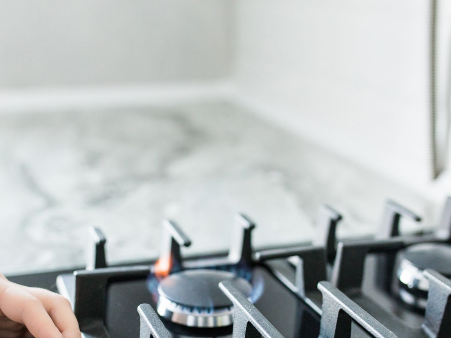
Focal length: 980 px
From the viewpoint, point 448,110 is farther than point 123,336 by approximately 274 millimeters.
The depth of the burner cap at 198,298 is 769 millimeters.
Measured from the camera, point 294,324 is 791 millimeters away.
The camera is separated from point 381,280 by 875 millimeters.
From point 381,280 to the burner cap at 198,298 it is 196 millimeters.
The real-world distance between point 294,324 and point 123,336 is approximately 138 millimeters.
